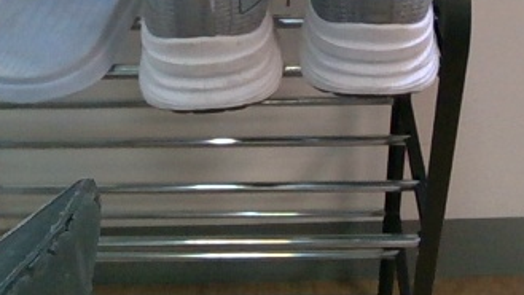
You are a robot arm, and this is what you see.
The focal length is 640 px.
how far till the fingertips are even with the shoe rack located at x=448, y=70 222 mm
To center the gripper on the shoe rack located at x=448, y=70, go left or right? right
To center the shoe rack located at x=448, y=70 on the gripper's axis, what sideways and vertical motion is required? 65 mm to the right, then 109 mm down
